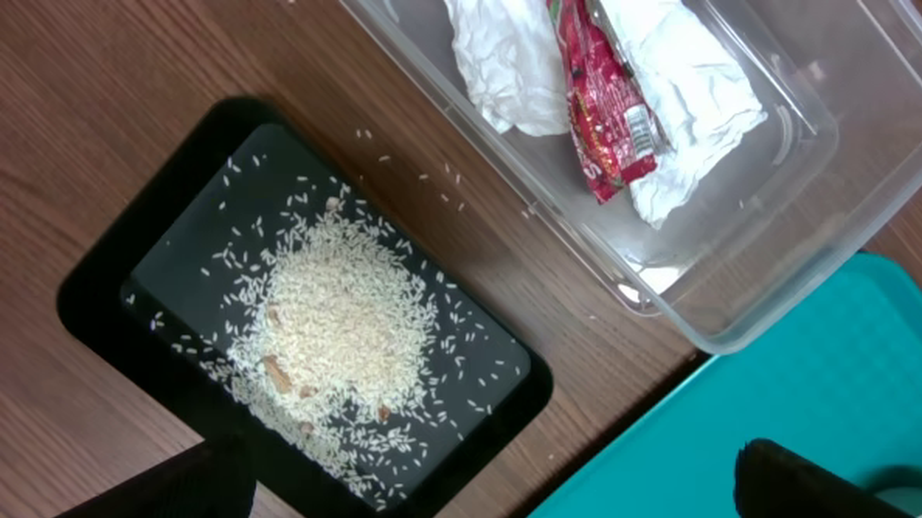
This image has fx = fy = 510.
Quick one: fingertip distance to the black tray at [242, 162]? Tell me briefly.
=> About 310 millimeters straight-line.
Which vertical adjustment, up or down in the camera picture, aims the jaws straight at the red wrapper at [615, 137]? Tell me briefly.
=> In the picture, up.
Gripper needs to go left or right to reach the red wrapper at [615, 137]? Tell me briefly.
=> Right, no doubt.
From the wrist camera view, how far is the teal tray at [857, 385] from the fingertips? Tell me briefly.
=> 401 millimeters, roughly.
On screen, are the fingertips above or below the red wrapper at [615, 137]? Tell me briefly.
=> In the picture, the fingertips are below the red wrapper at [615, 137].
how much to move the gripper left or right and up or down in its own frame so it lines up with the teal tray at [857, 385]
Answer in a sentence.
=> Go 275 millimeters right and 168 millimeters down.
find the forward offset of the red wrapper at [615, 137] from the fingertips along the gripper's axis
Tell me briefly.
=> Around 255 millimeters forward.
